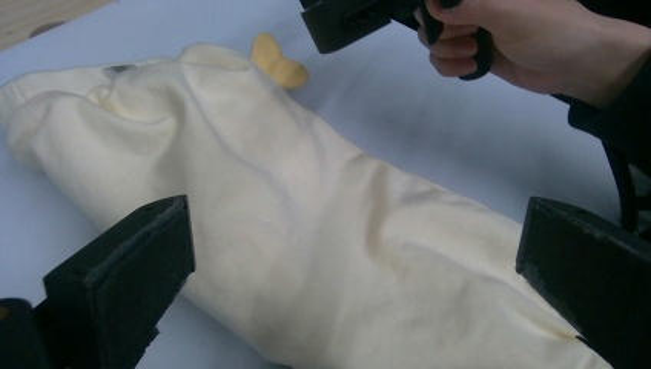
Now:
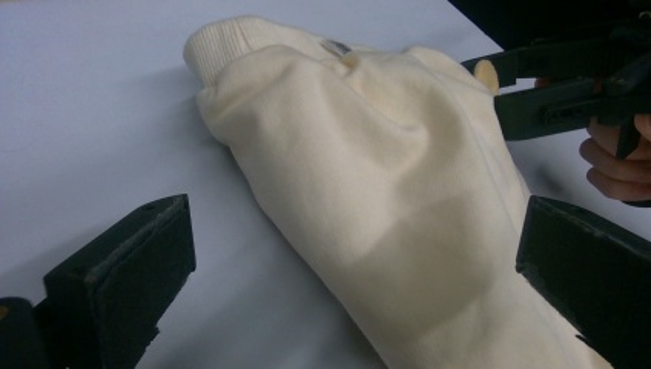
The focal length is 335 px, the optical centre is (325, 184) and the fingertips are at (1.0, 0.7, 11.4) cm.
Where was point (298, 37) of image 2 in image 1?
[76, 75]
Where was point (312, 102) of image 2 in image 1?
[70, 128]
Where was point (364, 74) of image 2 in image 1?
[118, 92]
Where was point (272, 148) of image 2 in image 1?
[50, 168]
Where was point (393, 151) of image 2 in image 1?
[145, 142]
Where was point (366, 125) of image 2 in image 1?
[115, 131]
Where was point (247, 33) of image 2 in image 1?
[23, 88]
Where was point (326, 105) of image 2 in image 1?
[81, 126]
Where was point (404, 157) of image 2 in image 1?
[157, 143]
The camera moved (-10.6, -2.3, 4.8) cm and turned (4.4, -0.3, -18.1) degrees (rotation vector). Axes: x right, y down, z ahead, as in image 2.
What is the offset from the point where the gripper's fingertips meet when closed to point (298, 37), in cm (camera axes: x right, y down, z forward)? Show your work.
Same point in image 1: (76, 75)
Lens distortion: small
Corrected for the turn = (76, 75) rotated by (-4.4, 0.3, 18.1) degrees = (127, 34)
Parallax in x = 127 - 298 = -171 px
Pixels from centre = 127 - 325 = -198 px
Depth = (focal length × move right - pixels from centre × move ahead) / parallax = (335 × (-10.6) - (-198) × 4.8) / (-171) = (-3551 - (-950.4)) / (-171) = -2600.6 / (-171) = 15.2 cm
Right of the camera = (x - centre x) × depth / focal length = (298 - 325) × 15.2 / 335 = -1.2 cm
Down from the camera = (y - centre y) × depth / focal length = (37 - 184) × 15.2 / 335 = -6.7 cm
From the fingertips = (right, down, depth) - fingertips = (-1.2, -6.7, 15.2) - (1.0, 0.7, 11.4) = (-2.2, -7.4, 3.8) cm
If I closed now, would that point be between the fingertips? no
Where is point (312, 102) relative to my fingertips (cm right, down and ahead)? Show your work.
Same point in image 1: (70, 128)
Lens distortion: small
Corrected for the turn = (70, 128) rotated by (-4.4, 0.3, 18.1) degrees = (103, 80)
Parallax in x = 103 - 312 = -209 px
Pixels from centre = 103 - 325 = -222 px
Depth = (focal length × move right - pixels from centre × move ahead) / parallax = (335 × (-10.6) - (-222) × 4.8) / (-209) = (-3551 - (-1065.6)) / (-209) = -2485.4 / (-209) = 11.9 cm
Right of the camera = (x - centre x) × depth / focal length = (312 - 325) × 11.9 / 335 = -0.5 cm
Down from the camera = (y - centre y) × depth / focal length = (102 - 184) × 11.9 / 335 = -2.9 cm
From the fingertips = (right, down, depth) - fingertips = (-0.5, -2.9, 11.9) - (1.0, 0.7, 11.4) = (-1.5, -3.6, 0.5) cm
If I closed now, would that point be between the fingertips? no
